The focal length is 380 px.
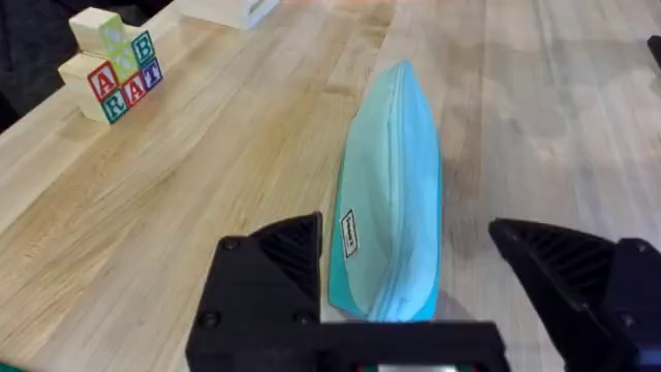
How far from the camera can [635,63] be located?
519 mm

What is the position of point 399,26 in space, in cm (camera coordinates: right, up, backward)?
(10.3, 23.6, -54.4)

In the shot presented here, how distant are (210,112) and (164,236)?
0.510 feet

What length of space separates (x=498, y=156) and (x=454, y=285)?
0.162 meters

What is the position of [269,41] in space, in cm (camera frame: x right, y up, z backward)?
(-7.7, 19.6, -49.8)

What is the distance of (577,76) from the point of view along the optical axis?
19.22 inches

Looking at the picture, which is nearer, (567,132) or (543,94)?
(567,132)

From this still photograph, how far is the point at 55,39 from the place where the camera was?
5.902 ft

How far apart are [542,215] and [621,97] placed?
25.0cm

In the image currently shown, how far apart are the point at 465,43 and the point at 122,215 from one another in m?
0.473

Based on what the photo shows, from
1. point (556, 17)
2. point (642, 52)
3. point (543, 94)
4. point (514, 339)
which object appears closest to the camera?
point (514, 339)

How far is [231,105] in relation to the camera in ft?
1.342

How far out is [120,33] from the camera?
0.356 meters

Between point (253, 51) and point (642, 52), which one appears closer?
point (253, 51)

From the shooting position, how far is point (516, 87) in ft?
1.521

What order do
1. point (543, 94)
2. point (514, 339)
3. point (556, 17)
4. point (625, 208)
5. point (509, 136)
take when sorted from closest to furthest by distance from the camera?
point (514, 339) < point (625, 208) < point (509, 136) < point (543, 94) < point (556, 17)

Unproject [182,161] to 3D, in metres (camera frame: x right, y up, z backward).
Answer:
(-0.136, 0.027, -0.354)

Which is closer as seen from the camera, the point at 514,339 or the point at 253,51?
the point at 514,339

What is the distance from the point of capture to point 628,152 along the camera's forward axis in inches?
15.76

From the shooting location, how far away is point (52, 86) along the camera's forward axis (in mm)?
1584

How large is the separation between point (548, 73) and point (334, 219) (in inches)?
14.94

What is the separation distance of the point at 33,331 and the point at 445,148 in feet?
1.217

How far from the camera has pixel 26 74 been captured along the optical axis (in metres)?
1.615
